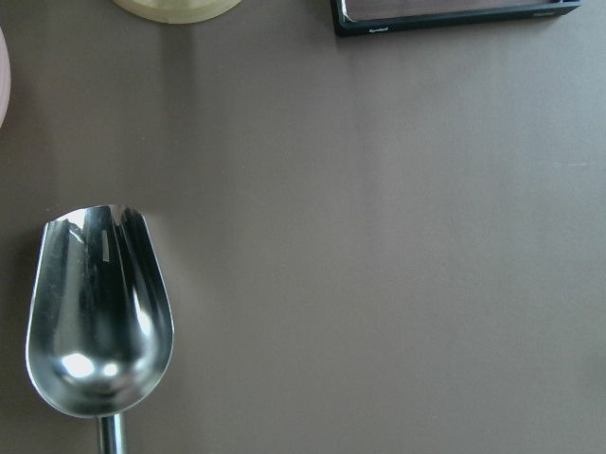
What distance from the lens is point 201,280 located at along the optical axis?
34.3 centimetres

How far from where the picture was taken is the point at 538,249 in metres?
0.376

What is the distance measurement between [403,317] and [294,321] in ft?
0.296

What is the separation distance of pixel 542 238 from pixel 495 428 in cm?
16.6

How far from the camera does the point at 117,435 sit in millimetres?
297

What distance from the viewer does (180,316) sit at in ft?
1.118

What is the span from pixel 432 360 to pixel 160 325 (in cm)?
21.8

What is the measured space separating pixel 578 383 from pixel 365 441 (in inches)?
7.60

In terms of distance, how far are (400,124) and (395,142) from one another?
0.052 ft

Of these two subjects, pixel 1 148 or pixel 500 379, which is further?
pixel 500 379

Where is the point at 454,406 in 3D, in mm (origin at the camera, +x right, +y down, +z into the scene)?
(125, 150, 364)

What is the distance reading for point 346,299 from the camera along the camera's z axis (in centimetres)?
35.6

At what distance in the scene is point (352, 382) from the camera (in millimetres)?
354

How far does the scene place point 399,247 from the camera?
0.362 m

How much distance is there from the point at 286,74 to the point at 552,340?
0.319m

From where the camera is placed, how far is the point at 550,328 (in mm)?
376

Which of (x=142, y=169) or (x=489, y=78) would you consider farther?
(x=489, y=78)

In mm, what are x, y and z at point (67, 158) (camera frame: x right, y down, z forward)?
(-180, -51, 333)

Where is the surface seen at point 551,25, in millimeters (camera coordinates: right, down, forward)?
(217, -176, 383)

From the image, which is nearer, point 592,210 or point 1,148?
point 1,148

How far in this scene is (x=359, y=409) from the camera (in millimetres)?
354
